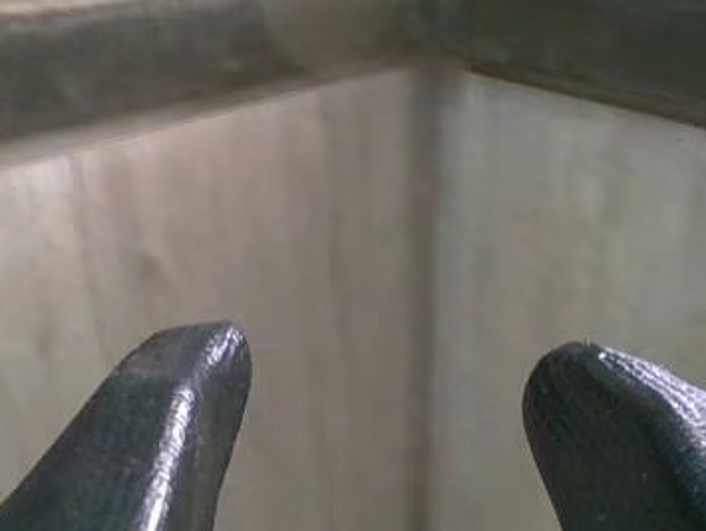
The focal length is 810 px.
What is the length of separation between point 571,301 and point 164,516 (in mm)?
681

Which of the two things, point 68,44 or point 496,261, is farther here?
point 496,261

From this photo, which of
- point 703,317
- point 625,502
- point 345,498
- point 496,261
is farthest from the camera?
point 345,498

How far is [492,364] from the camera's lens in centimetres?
81.8

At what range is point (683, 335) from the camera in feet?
2.081

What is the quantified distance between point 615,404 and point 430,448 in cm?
89.0

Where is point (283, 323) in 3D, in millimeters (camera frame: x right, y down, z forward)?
(-62, 52, 729)

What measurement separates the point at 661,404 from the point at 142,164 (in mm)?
543

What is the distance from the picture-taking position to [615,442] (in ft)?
0.264

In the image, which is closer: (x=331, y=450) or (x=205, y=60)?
(x=205, y=60)

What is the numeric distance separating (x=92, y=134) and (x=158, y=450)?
20.47 inches

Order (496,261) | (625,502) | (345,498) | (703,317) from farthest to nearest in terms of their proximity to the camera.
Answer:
1. (345,498)
2. (496,261)
3. (703,317)
4. (625,502)

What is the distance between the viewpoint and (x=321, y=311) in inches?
29.73

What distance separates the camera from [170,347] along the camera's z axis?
0.294 feet

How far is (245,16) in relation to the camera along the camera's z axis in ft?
1.963

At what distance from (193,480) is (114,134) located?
1.718 ft

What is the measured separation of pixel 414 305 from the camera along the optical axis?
842 millimetres

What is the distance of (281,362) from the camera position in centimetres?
74.5

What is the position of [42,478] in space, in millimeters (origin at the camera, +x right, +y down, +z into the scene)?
(-26, 18, 67)

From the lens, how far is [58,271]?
56.7 centimetres

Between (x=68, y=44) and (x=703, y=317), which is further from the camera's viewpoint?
(x=703, y=317)

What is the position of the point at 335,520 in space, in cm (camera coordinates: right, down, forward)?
(-1.9, 27.9, 88.3)

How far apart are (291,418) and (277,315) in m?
0.120
